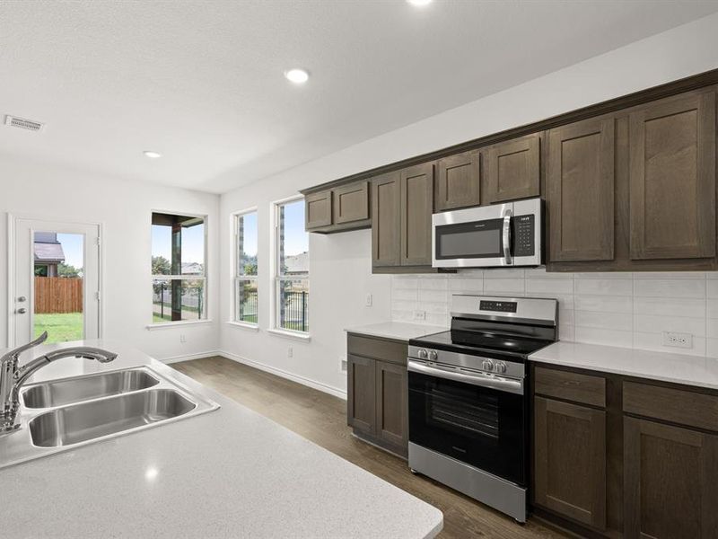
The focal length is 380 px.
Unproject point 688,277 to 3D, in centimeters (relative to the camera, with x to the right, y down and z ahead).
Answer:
(181, 4, 210)

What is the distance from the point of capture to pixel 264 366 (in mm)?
5427

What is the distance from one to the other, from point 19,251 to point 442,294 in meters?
5.00

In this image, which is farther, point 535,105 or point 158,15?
point 535,105

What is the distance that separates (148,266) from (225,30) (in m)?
4.45

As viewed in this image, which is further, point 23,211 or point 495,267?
point 23,211

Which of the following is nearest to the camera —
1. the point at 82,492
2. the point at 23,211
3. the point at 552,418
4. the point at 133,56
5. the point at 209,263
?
the point at 82,492

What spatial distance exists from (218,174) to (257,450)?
4839 millimetres

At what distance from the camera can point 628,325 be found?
229 centimetres

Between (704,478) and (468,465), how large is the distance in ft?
3.66

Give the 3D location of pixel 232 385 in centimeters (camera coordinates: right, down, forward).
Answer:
(-156, 143, 474)

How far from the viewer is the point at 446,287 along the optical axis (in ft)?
10.6

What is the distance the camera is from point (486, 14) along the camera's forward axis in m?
2.05

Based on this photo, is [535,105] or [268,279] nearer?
[535,105]

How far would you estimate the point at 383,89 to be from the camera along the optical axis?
2.86m

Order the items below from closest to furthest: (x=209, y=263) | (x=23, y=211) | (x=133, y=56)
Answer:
(x=133, y=56), (x=23, y=211), (x=209, y=263)

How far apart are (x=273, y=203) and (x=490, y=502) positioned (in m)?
4.27

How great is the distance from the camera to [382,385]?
2966 millimetres

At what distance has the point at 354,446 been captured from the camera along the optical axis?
122 inches

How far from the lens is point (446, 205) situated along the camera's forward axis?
287 cm

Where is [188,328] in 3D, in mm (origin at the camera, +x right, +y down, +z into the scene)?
(-2695, 933, 6119)

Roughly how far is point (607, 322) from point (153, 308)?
5.77 meters

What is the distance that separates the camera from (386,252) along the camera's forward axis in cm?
331
